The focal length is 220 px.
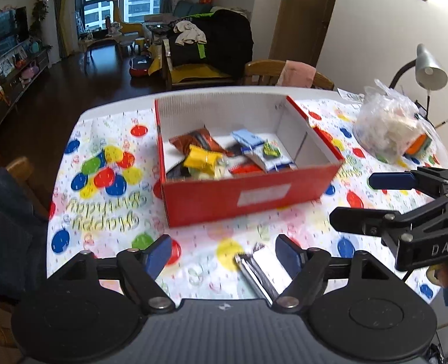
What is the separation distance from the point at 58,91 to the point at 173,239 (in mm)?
3021

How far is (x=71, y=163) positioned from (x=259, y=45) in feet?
7.450

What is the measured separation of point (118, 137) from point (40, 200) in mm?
317

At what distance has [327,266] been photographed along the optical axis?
0.271ft

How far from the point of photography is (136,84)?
2150 mm

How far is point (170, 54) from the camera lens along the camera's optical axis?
1.631 meters

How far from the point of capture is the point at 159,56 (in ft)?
5.808

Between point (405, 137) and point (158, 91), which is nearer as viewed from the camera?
point (405, 137)

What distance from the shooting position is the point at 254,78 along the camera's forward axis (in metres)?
0.925

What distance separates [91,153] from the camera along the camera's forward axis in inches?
15.90

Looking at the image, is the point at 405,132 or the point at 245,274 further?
the point at 405,132

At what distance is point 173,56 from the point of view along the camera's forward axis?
1652 mm

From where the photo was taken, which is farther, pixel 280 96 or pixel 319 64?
pixel 319 64

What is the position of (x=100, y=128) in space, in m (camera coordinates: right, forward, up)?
(-0.289, 0.439, 0.125)

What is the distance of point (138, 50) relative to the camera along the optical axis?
3090 millimetres

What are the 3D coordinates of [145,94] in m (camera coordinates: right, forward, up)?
(-0.801, 2.001, 0.903)

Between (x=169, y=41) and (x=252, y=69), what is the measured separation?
3.988ft
